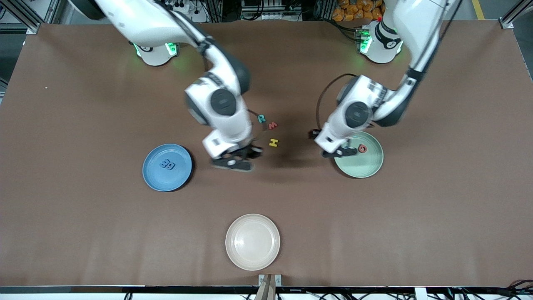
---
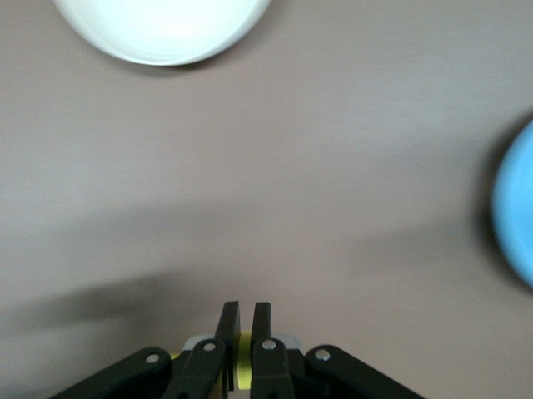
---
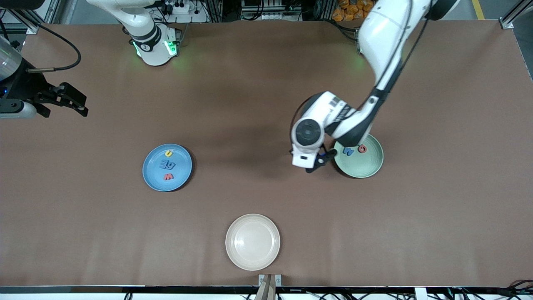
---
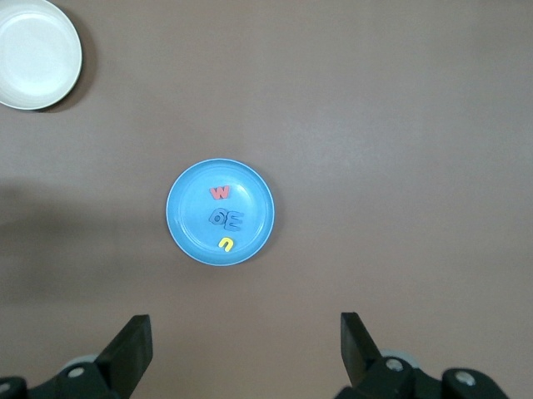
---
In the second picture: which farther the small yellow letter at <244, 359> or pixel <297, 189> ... Pixel <297, 189>
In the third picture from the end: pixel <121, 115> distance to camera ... 30.9 cm
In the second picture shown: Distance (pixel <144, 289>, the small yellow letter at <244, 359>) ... 23.1 cm
